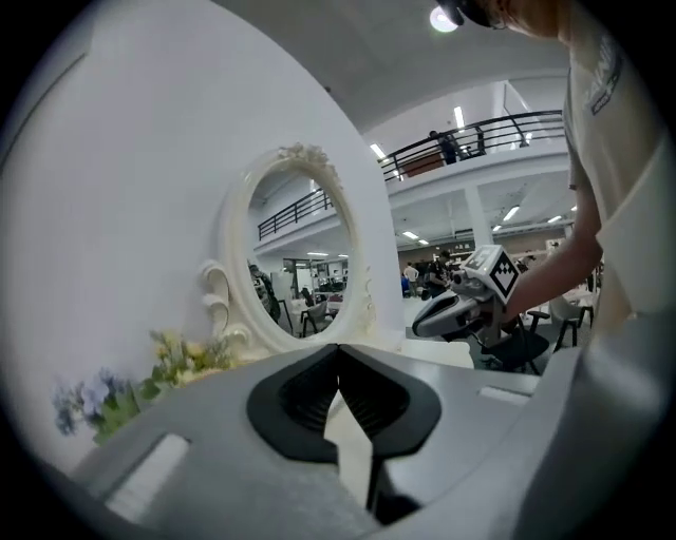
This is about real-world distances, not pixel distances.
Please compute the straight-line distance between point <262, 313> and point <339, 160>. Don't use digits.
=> Seventy-eight centimetres.
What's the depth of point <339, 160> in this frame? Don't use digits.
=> Seventy-three centimetres.
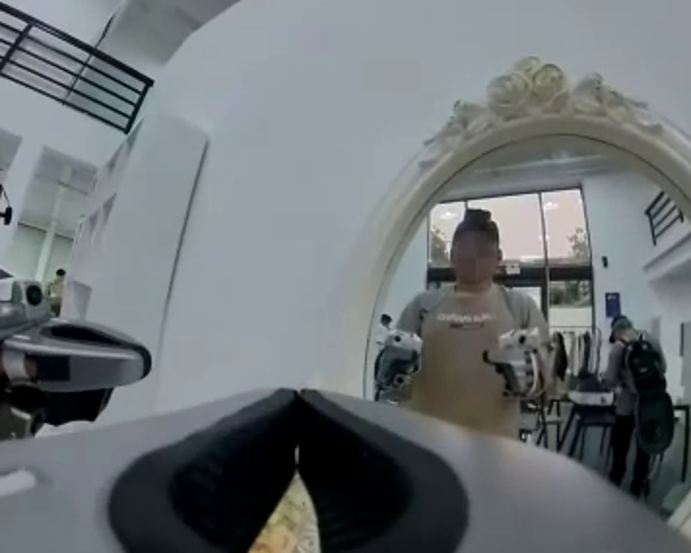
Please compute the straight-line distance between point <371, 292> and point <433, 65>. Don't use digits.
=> Forty-four centimetres.
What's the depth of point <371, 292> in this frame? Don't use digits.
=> Forty-three centimetres.
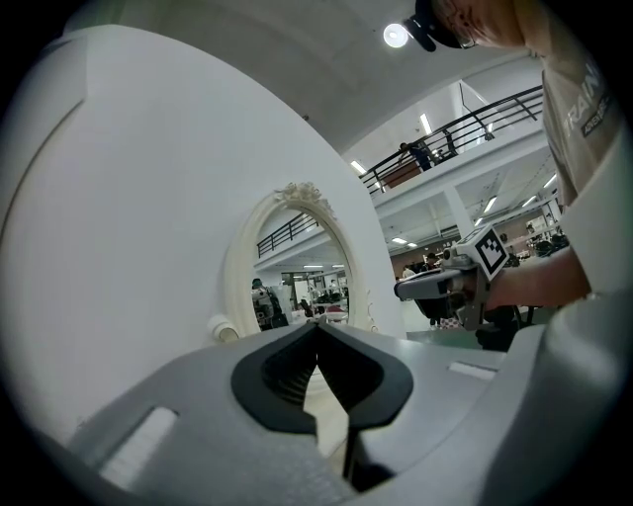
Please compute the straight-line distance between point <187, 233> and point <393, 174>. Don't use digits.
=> Three hundred seventy-four centimetres.
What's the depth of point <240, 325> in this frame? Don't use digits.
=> Twenty-nine centimetres.
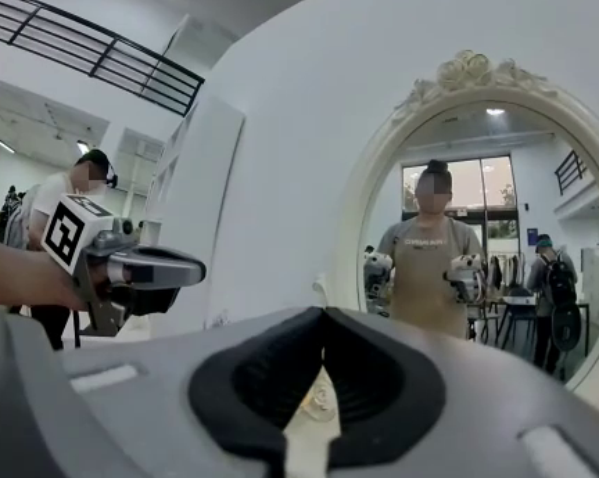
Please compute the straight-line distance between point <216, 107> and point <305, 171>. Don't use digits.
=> Seventy-seven centimetres.
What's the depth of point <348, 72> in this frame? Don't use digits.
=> Fifty-three centimetres.
